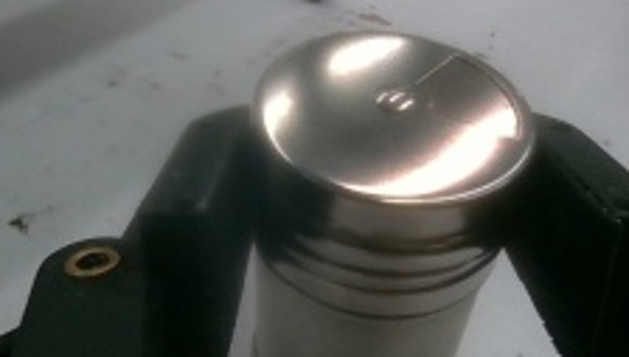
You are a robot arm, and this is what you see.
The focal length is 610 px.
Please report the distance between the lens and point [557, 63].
about 11 inches

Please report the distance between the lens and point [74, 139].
about 9 inches

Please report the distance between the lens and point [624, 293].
about 3 inches

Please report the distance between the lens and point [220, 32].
about 11 inches

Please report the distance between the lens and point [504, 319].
about 7 inches

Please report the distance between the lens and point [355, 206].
about 3 inches

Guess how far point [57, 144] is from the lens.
about 8 inches

